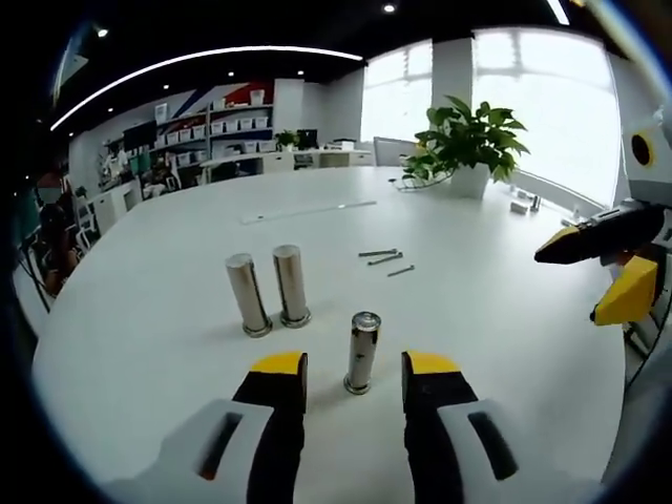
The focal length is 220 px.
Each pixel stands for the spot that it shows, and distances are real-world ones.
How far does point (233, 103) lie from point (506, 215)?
18.302 feet

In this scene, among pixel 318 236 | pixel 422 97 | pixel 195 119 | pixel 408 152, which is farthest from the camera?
pixel 195 119

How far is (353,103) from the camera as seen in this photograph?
403.5cm

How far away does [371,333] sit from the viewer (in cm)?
9.8

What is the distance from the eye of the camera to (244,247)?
11.50 inches

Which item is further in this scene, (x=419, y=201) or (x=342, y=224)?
(x=419, y=201)

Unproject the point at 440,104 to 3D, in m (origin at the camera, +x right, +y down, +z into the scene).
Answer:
(1.212, -2.013, 2.275)

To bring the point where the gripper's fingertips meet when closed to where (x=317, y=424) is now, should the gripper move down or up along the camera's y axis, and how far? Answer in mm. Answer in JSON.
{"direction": "down", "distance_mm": 42}

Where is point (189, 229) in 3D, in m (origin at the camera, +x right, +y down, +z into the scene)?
(-0.306, -0.051, 0.346)

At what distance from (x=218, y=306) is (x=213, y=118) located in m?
5.455

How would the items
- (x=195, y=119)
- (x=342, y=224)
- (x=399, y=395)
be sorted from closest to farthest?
(x=399, y=395) < (x=342, y=224) < (x=195, y=119)

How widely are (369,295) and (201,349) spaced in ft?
0.533

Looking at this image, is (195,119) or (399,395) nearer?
(399,395)

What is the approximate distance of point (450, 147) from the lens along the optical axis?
60.8 cm

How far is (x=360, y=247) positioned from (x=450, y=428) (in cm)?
26.6

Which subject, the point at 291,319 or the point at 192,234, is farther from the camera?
the point at 192,234

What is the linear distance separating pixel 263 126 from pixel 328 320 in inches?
215.23

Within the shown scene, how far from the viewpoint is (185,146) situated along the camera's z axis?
3.487 m

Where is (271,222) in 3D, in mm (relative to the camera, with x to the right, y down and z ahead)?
(-138, -60, 376)

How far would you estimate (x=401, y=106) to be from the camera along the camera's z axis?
2984 millimetres

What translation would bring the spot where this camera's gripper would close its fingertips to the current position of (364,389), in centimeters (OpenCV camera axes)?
(0.7, 2.8, 1.1)

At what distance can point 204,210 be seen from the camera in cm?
44.5

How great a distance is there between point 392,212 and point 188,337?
16.03 inches

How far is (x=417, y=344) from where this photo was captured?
16.2 centimetres

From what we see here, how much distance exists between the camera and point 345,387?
128mm

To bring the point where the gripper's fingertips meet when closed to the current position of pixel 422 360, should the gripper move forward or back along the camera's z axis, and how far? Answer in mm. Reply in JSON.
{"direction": "back", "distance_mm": 25}

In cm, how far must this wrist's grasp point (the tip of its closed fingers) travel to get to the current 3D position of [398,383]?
4.4
